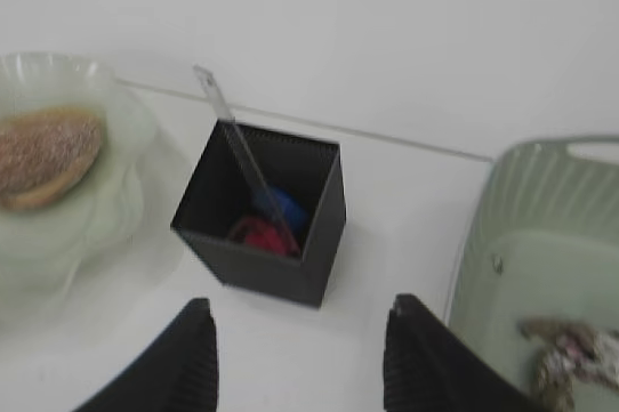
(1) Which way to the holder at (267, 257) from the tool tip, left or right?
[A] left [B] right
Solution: [A]
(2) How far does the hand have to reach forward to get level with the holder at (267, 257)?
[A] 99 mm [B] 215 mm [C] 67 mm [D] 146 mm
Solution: [D]
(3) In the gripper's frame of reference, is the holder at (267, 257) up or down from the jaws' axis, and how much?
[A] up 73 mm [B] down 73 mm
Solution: [B]
